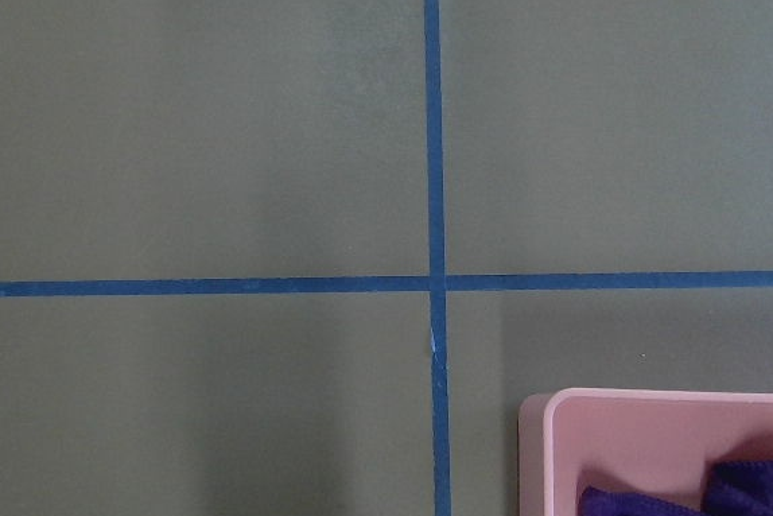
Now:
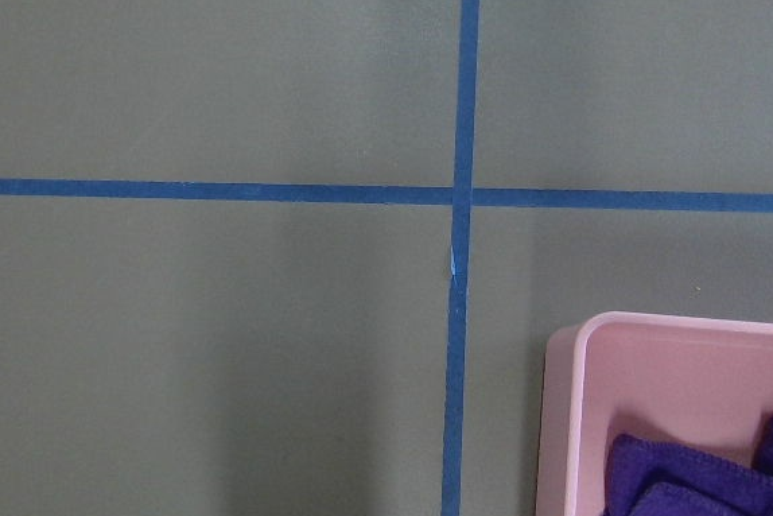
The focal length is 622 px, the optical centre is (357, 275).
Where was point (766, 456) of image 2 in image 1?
[711, 499]
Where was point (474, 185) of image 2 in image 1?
[447, 272]
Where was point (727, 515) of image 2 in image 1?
out of view
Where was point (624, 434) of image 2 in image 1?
[590, 488]
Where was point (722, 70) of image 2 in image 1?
[648, 169]
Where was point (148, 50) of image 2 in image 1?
[155, 163]
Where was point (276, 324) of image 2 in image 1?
[278, 403]
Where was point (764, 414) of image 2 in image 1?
[707, 462]
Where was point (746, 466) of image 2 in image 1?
[696, 510]
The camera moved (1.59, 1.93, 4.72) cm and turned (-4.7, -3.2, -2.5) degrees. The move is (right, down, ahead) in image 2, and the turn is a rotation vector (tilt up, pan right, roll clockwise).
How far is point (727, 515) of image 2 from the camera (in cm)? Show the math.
Match in image 1: out of view, so can't triangulate
Depth ≈ 31.4 cm
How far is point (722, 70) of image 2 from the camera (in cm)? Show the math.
Match in image 1: (648, 169)
Lens distortion: small
With the camera's turn undone = (648, 169) rotated by (4.7, 3.2, 2.5) degrees = (703, 126)
Shift in y = 126 - 70 = 56 px
Pixels from centre = 126 - 275 = -149 px
Depth = (focal length * move down - pixels from centre * move ahead) / shift = (622 * 1.93 - (-149) * 4.72) / 56 = (1200.46 - (-703.28)) / 56 = 1903.74 / 56 = 34.0 cm
